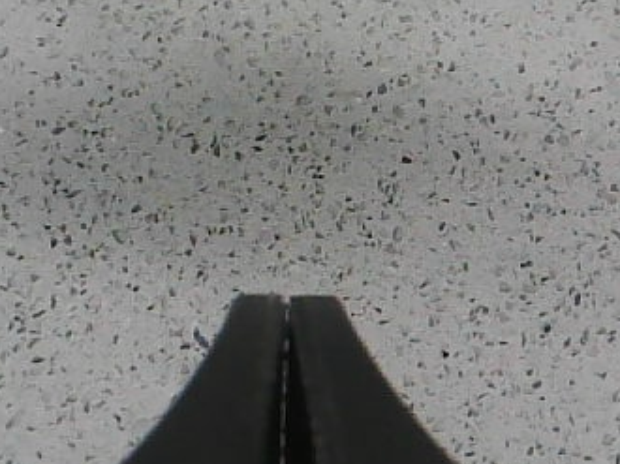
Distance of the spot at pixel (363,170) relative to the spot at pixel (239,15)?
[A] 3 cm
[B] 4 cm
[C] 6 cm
C
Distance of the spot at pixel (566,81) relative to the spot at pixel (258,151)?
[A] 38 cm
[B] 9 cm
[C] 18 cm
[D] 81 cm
B
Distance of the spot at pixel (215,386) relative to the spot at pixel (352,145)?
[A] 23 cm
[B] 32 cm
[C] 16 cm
C
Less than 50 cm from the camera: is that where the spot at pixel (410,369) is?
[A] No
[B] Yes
B
